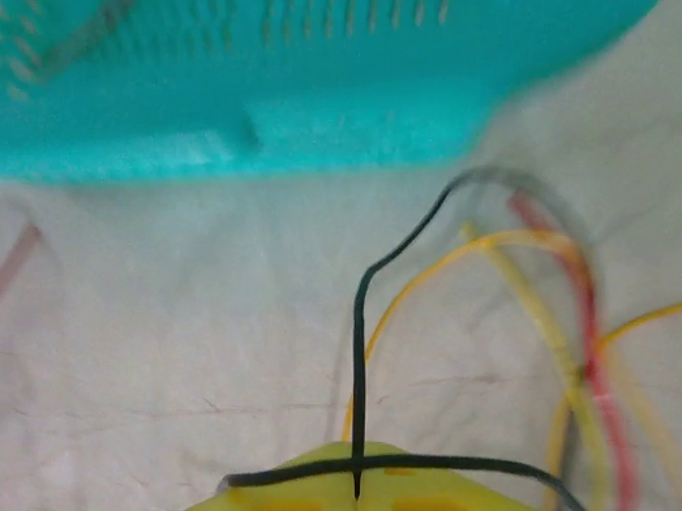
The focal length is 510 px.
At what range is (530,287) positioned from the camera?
0.516 feet

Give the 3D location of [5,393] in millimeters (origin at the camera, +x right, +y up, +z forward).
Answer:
(-142, -58, 214)

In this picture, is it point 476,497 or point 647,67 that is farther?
point 647,67

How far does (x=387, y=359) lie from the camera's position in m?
0.166

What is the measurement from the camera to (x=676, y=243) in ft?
0.483

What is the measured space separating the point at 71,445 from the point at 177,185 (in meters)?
0.111

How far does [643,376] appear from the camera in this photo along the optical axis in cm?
14.2

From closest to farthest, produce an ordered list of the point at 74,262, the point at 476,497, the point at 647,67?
the point at 476,497 < the point at 647,67 < the point at 74,262

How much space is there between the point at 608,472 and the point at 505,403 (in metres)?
0.033

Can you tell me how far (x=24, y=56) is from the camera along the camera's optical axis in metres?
0.228

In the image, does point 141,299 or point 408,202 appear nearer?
point 408,202

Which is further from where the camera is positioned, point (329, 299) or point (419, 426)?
point (329, 299)

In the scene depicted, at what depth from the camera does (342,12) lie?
20.0 cm

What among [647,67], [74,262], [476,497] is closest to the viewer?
[476,497]

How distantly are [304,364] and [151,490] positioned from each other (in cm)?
7.4

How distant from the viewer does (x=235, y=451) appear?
0.575 feet

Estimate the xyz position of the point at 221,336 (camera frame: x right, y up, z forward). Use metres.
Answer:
(-0.044, -0.030, 0.188)

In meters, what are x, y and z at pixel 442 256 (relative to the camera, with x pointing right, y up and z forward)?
(0.034, 0.000, 0.169)

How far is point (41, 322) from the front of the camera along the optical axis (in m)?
0.217

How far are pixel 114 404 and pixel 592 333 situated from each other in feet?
0.565

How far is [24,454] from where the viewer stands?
20.4 cm

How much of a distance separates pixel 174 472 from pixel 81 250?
4.03 inches
